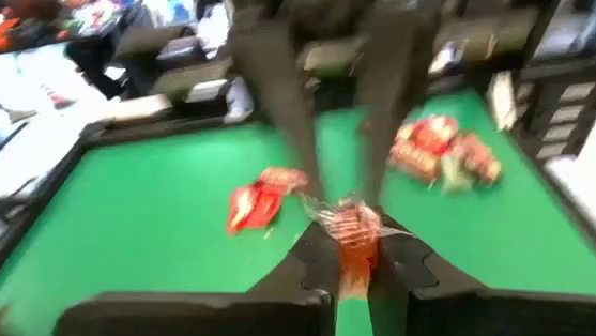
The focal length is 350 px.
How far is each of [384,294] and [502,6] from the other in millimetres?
133

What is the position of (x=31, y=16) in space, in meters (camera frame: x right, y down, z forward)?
(-1.330, -0.756, 1.752)

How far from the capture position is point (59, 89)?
2775mm

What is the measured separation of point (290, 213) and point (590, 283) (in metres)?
0.325

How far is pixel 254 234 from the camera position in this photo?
1.448 ft

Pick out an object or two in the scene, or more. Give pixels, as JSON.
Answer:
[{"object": "red candy wrapper", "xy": [352, 231]}]

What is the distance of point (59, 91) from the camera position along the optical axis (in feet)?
9.102

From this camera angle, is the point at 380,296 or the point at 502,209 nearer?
the point at 380,296

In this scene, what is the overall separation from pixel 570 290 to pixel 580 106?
0.416 meters

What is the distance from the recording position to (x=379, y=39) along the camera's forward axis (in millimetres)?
141

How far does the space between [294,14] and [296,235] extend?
0.316 meters

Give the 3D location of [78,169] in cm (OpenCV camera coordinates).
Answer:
(-39.5, 0.3, 63.0)

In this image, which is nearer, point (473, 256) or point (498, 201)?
point (473, 256)

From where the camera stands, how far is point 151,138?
2.178 feet

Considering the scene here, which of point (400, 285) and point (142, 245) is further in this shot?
point (142, 245)

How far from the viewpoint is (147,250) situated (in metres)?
0.453

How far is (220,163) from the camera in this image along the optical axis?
1.868 feet

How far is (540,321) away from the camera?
33 mm
